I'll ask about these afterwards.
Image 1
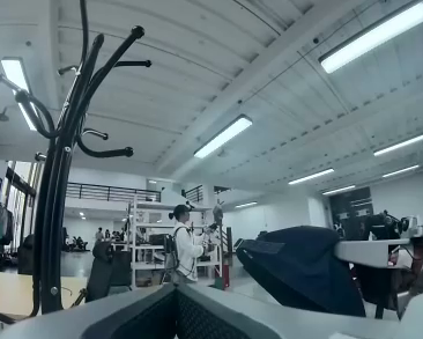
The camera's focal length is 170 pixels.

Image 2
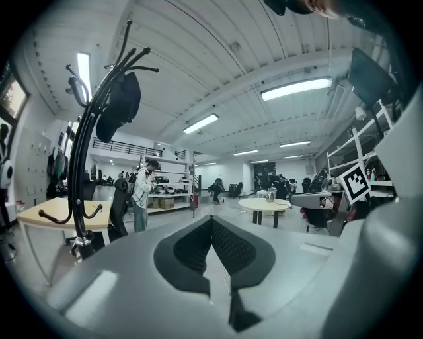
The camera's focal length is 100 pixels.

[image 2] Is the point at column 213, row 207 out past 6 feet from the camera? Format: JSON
{"answer": true}
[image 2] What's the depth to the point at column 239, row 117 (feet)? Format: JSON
{"answer_ft": 8.3}
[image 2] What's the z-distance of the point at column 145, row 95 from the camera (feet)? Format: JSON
{"answer_ft": 5.4}
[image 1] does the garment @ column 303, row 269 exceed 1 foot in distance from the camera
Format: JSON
{"answer": false}
